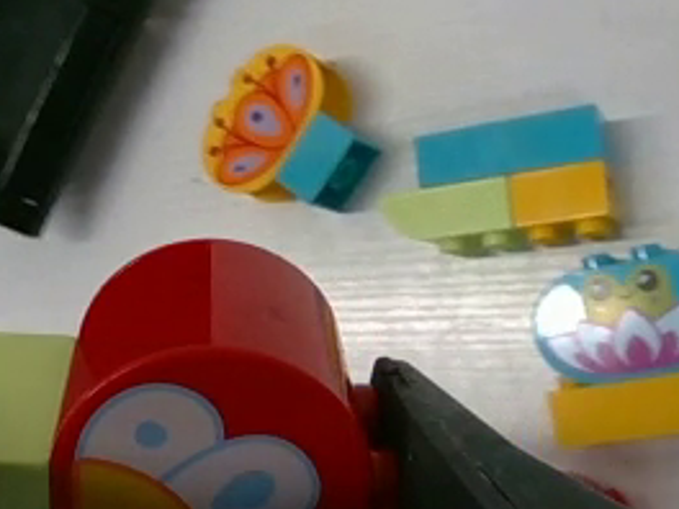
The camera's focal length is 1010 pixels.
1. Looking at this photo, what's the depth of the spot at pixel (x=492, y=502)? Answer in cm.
Its depth is about 10 cm.
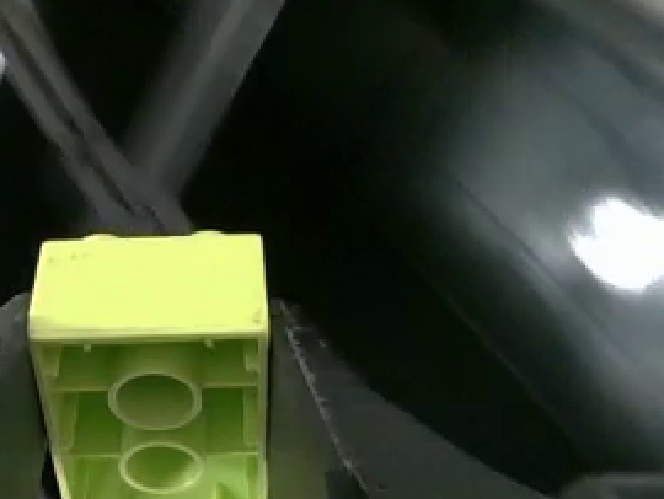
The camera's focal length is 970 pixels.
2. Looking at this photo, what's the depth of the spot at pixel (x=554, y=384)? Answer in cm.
Its depth is about 28 cm.
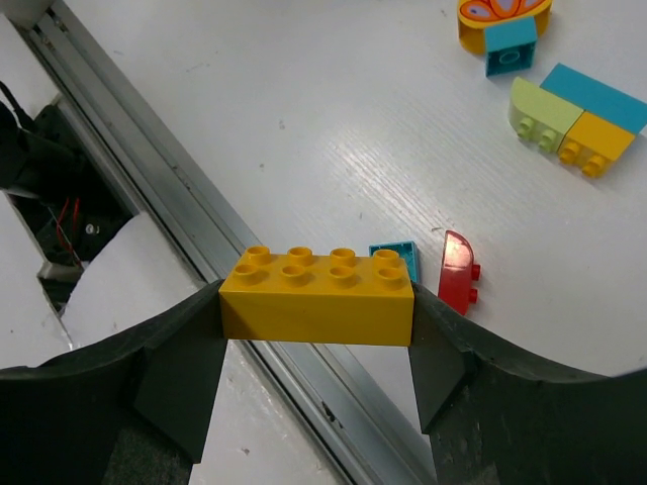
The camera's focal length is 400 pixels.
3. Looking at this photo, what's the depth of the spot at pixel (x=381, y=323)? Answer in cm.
Its depth is about 13 cm.
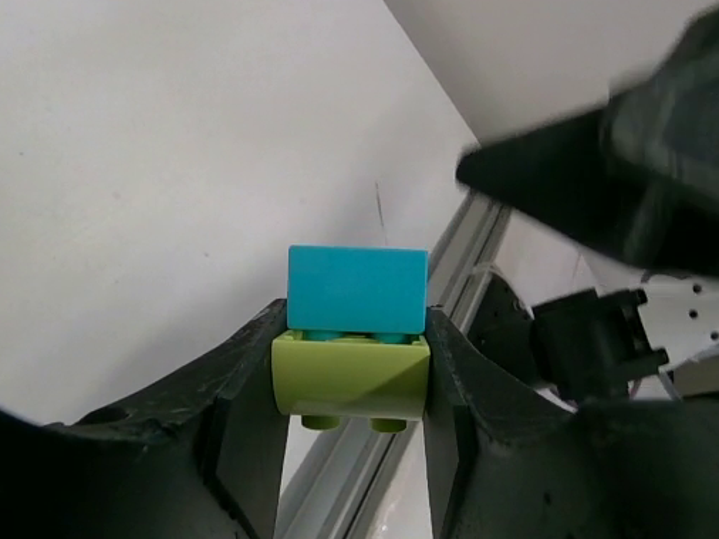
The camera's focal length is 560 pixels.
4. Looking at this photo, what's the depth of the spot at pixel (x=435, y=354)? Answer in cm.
Its depth is about 11 cm.
